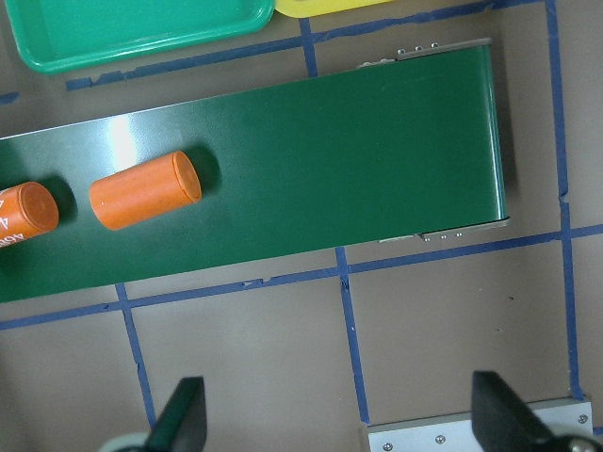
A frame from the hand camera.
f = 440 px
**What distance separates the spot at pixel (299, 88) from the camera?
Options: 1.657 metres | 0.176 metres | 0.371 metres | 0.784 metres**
0.371 metres

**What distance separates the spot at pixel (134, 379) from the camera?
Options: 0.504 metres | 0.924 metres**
0.504 metres

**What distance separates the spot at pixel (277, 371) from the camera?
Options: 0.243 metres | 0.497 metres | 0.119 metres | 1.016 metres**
0.497 metres

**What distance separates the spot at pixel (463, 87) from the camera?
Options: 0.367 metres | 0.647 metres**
0.367 metres

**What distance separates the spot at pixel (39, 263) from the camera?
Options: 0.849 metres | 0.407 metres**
0.407 metres

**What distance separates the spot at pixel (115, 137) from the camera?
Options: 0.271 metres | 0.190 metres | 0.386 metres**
0.386 metres

